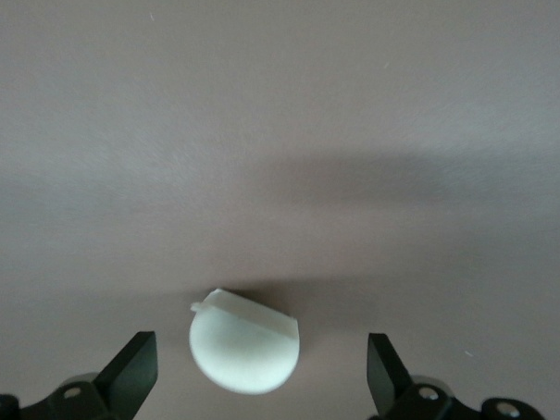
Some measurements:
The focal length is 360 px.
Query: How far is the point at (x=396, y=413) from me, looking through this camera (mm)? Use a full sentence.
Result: Seen from the camera, the point at (x=396, y=413) lies at a depth of 93 mm.
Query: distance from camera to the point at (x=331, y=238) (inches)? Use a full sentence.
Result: The distance from the camera to the point at (x=331, y=238) is 8.7 in.
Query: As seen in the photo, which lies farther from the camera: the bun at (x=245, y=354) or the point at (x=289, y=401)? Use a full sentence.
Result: Comparing how far the bun at (x=245, y=354) and the point at (x=289, y=401) are from the camera, the farther is the point at (x=289, y=401).
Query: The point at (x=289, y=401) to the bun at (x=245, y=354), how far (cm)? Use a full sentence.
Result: The real-world distance between the point at (x=289, y=401) and the bun at (x=245, y=354) is approximately 6.1 cm.
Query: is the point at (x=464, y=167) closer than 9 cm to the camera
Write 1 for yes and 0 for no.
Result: 0
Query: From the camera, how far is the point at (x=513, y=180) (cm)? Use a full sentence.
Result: In camera coordinates, the point at (x=513, y=180) has a depth of 21.7 cm.
